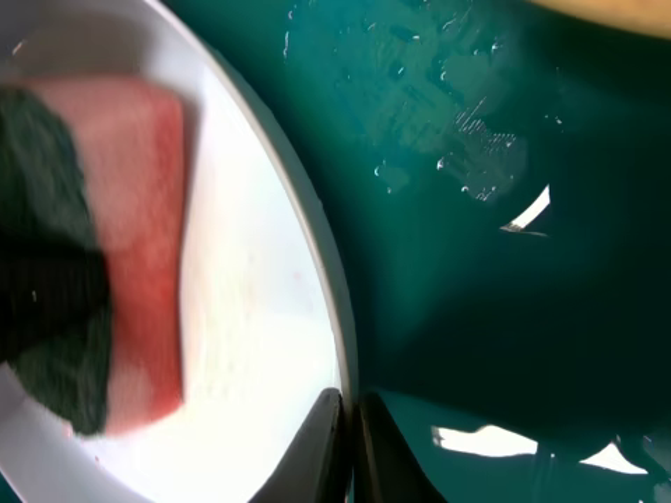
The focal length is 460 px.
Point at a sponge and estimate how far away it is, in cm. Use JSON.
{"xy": [77, 137], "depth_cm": 9.7}
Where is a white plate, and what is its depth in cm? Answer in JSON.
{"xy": [266, 313], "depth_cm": 11.4}
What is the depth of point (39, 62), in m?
0.14
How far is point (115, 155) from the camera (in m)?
0.10
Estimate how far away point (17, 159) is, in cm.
10.0
